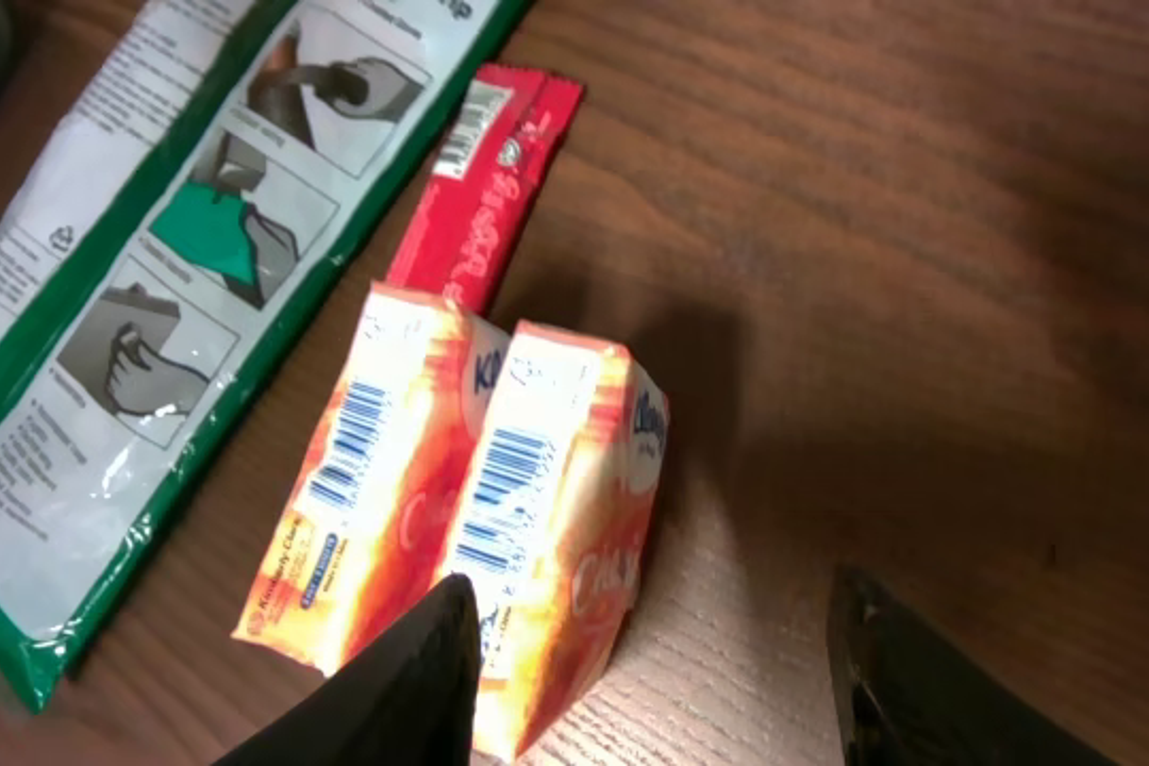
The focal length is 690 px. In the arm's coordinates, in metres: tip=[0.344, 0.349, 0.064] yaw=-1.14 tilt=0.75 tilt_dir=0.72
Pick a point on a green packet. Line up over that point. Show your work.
Green packet: pixel (139, 352)
Going straight down, the gripper lands at: (718, 613)
Offset right in the picture ~ -0.162 m
Offset up in the picture ~ 0.069 m
Picture right, in the arm's axes = (cos(yaw), sin(yaw)) = (cos(-1.14), sin(-1.14)) = (0.418, -0.909)
Picture up, in the arm's axes = (-sin(yaw), cos(yaw)) = (0.909, 0.418)
Move = offset right * picture right + offset up * picture up = -0.162 * (0.418, -0.909) + 0.069 * (0.909, 0.418) = (-0.005, 0.176) m
Goal = tip + move = (0.344, 0.349) + (-0.005, 0.176) = (0.339, 0.525) m
Length of the move = sqrt((-0.005)**2 + 0.176**2) = 0.176 m
Lined up before the move (within 0.02 m)? 0.176 >= 0.02, so no
